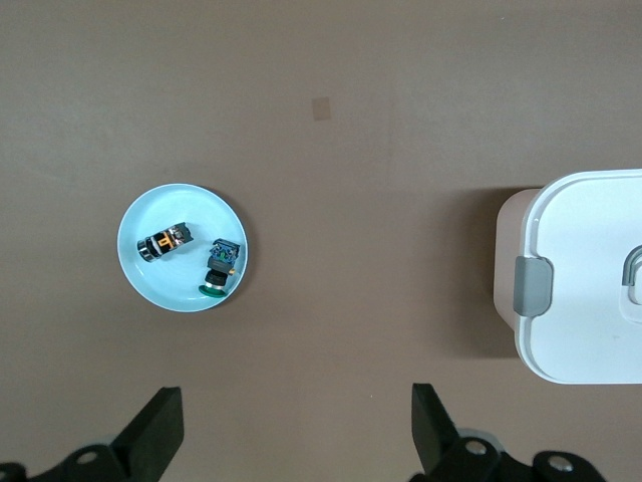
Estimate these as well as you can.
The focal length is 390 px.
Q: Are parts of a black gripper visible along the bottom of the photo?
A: Yes, two black gripper parts are visible there.
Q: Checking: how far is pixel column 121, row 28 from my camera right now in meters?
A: 0.514 meters
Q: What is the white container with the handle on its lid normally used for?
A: Storing things
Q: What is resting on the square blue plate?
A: The plate is round; two small toy-like objects.
